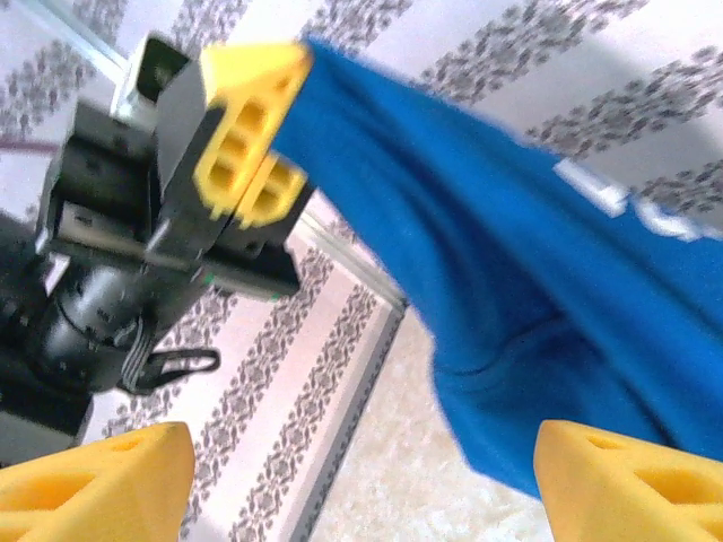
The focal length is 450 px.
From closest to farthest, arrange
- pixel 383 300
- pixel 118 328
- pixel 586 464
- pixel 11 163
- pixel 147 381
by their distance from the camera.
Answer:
pixel 586 464, pixel 118 328, pixel 147 381, pixel 11 163, pixel 383 300

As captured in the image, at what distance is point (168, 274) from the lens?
175mm

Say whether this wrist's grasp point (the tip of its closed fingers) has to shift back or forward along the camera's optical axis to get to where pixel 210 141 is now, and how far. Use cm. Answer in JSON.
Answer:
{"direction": "forward", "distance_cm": 4.9}

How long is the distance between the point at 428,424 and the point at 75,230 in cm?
64.4

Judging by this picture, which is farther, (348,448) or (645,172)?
(348,448)

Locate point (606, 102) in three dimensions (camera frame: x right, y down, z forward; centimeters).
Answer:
(26.4, -18.8, 47.6)

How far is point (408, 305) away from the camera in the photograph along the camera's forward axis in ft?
3.25

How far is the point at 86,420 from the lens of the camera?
0.740ft

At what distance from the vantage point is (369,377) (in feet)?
2.97

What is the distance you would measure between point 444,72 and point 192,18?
36.1 cm

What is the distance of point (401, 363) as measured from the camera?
0.85m

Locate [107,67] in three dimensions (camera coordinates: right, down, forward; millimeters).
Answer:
(-414, -340, 717)

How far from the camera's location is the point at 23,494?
0.219 ft

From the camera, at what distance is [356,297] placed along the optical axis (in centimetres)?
96.8

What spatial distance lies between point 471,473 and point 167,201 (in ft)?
1.88

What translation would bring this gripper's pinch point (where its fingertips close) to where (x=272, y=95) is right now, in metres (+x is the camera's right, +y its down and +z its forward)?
(-0.030, -0.095, 0.053)

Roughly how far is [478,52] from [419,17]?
75mm

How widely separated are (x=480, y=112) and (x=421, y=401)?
18.16 inches

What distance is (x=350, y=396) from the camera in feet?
3.02

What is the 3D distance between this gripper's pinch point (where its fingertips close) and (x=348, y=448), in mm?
776

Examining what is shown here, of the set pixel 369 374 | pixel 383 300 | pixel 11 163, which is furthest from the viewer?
pixel 383 300

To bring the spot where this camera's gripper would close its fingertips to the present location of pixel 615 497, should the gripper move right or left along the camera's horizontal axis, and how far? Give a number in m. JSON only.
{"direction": "right", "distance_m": 0.038}

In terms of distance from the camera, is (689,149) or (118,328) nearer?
(118,328)

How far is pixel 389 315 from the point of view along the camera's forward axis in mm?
1011

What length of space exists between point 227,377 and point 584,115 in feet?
2.19

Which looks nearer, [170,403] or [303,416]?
[170,403]

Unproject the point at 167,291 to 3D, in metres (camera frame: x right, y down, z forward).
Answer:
(-0.080, 0.007, 0.183)
